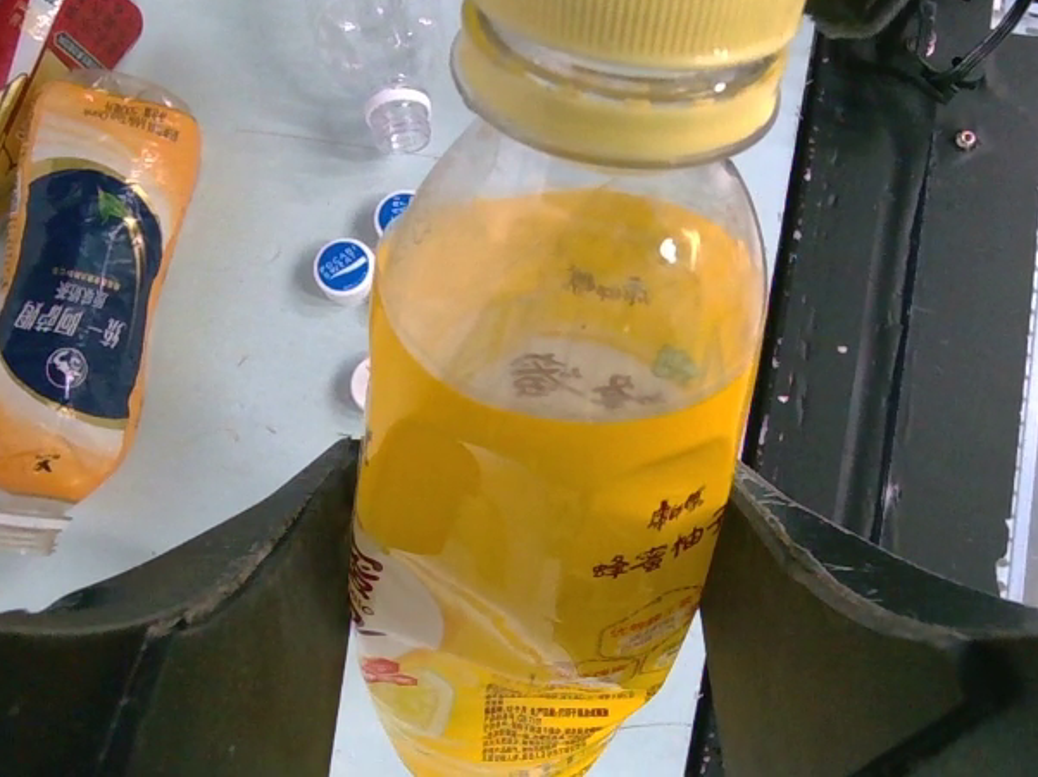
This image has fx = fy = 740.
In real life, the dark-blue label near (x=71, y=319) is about 4 inches long.
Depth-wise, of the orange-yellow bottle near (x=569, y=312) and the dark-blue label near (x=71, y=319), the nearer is the orange-yellow bottle.
